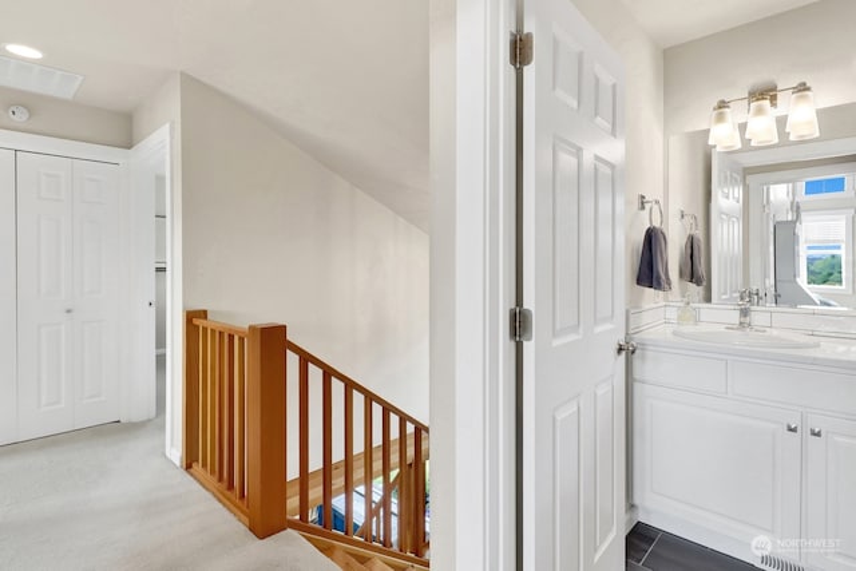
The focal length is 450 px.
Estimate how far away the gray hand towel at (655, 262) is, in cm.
201.8
